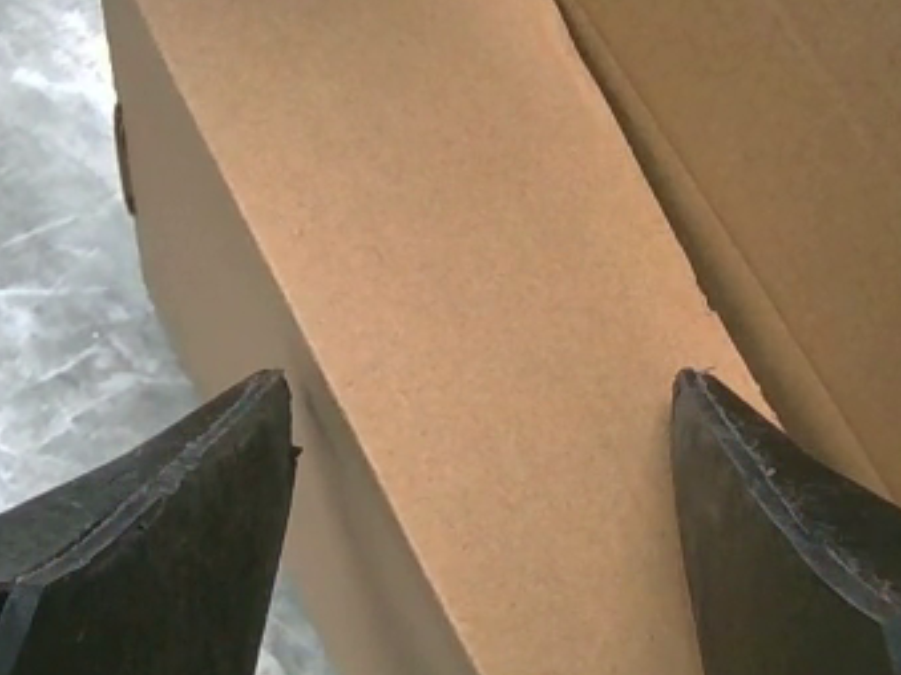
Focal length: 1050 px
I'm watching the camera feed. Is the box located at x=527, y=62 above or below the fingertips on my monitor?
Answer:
Above.
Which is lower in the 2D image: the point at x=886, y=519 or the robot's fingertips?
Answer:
The point at x=886, y=519.
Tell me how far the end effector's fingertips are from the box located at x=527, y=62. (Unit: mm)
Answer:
Approx. 52 millimetres.
